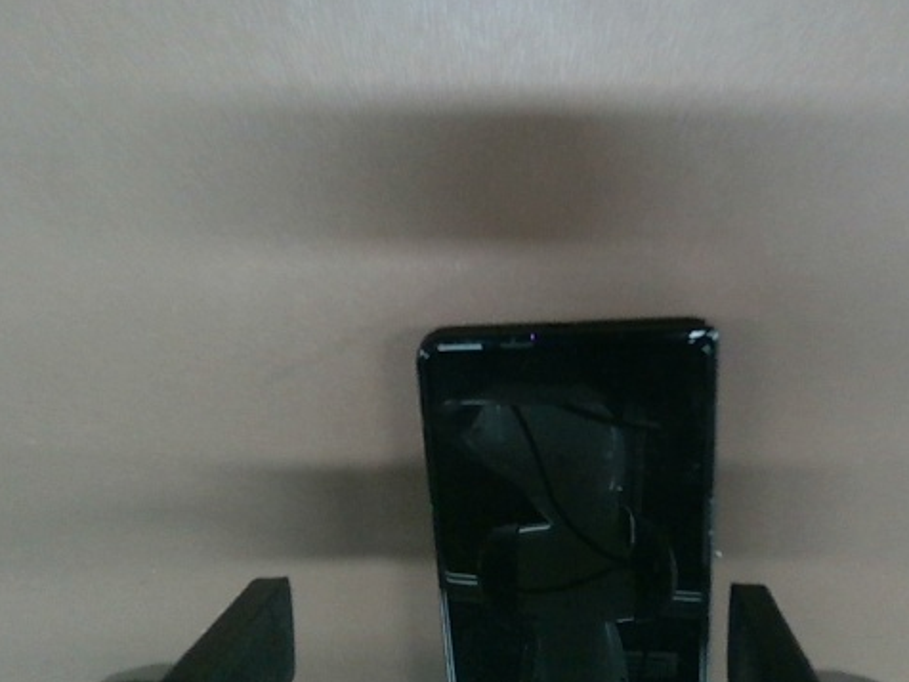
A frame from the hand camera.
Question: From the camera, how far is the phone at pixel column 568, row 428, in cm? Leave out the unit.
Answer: 17.7

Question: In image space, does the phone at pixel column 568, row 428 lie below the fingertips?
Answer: no

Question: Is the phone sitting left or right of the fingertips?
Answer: right

